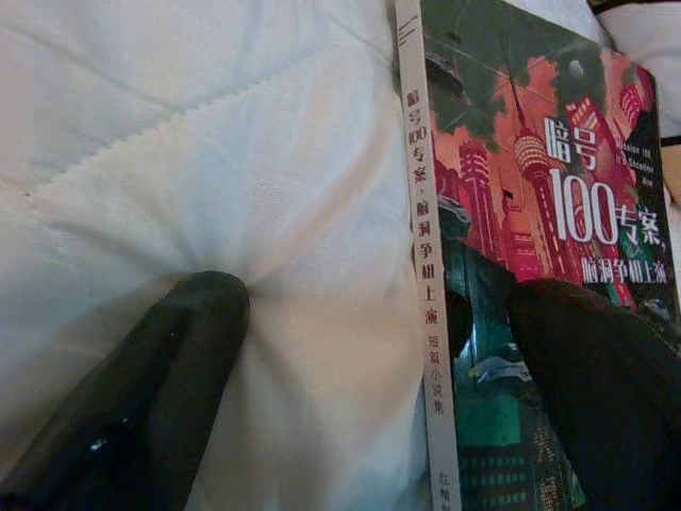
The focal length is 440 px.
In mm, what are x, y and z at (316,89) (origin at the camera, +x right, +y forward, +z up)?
(-7, 107, 41)

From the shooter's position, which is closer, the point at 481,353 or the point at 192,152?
the point at 192,152

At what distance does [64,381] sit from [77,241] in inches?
0.93

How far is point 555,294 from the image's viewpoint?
8.6cm

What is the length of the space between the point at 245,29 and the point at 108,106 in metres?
0.04

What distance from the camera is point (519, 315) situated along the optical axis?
97 mm

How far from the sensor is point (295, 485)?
8.7 centimetres

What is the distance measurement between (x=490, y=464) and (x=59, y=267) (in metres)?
0.10

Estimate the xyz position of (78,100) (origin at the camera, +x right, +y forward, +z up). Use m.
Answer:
(-0.046, 0.076, 0.027)

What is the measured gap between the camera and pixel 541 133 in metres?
0.14

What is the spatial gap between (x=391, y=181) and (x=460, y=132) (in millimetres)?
25

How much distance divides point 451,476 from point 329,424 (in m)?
0.04

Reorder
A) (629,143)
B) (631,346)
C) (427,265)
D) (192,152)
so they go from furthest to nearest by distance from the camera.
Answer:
(629,143), (427,265), (192,152), (631,346)

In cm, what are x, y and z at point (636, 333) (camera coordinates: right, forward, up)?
(4.6, 6.8, -1.2)

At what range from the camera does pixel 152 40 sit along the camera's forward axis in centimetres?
8.6

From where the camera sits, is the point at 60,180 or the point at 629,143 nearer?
the point at 60,180

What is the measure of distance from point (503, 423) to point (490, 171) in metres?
0.07

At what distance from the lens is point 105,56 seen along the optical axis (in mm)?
80

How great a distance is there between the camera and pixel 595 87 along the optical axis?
0.517 feet

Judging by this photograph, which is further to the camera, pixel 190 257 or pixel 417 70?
pixel 417 70

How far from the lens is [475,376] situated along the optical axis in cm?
11.1

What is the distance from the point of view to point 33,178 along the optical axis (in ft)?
0.23

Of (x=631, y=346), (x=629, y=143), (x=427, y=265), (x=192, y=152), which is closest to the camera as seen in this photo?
(x=631, y=346)
